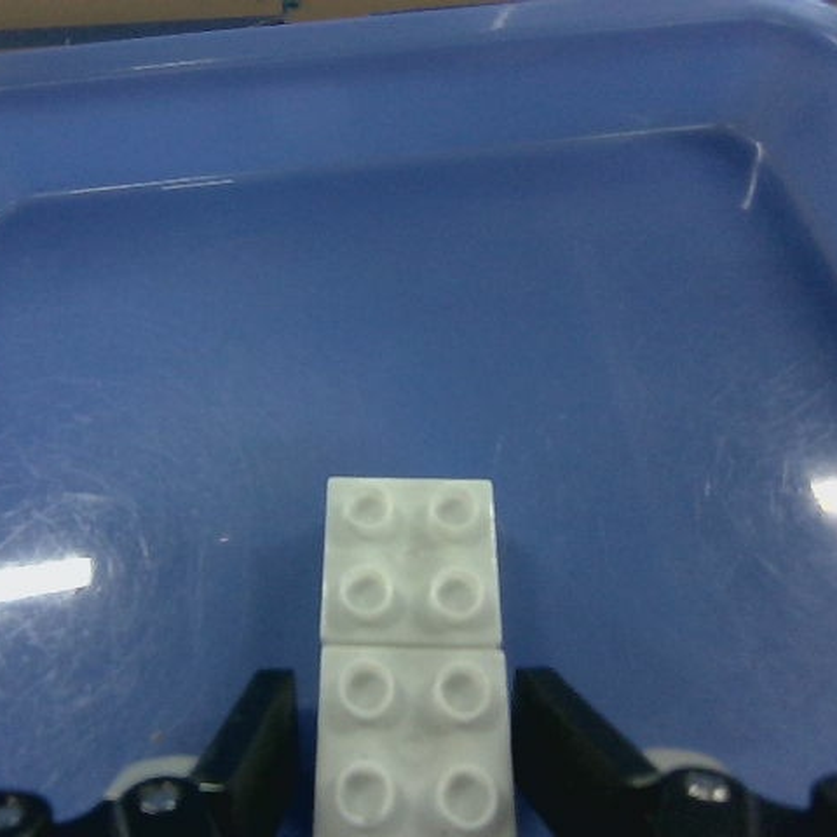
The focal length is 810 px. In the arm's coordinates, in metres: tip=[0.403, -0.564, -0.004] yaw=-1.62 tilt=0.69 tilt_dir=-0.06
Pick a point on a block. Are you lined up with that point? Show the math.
Block: pixel (412, 574)
Spot straight below the gripper: (403, 710)
Error right in the picture ~ 0.001 m
Error up in the picture ~ 0.018 m
Picture right, in the arm's axes = (cos(yaw), sin(yaw)) = (cos(-1.62), sin(-1.62)) = (-0.049, -0.999)
Picture up, in the arm's axes = (-sin(yaw), cos(yaw)) = (0.999, -0.049)
Move = error right * picture right + error up * picture up = 0.001 * (-0.049, -0.999) + 0.018 * (0.999, -0.049) = (0.018, -0.002) m
Goal = tip + move = (0.403, -0.564) + (0.018, -0.002) = (0.421, -0.566) m
Length of the move = sqrt(0.018**2 + (-0.002)**2) = 0.018 m
Lined up (within 0.02 m)? 0.018 < 0.02, so yes
